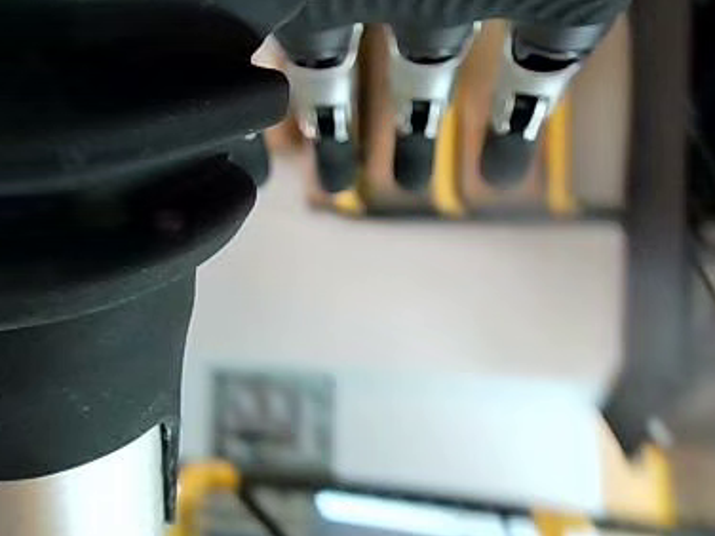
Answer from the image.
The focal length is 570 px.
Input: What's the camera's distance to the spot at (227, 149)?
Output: about 76 millimeters
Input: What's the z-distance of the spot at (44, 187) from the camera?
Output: about 49 millimeters
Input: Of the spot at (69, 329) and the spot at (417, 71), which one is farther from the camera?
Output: the spot at (417, 71)
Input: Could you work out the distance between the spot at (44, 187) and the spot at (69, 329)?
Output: about 20 millimeters
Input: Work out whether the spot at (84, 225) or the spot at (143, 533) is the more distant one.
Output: the spot at (143, 533)
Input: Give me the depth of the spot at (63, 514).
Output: about 75 millimeters
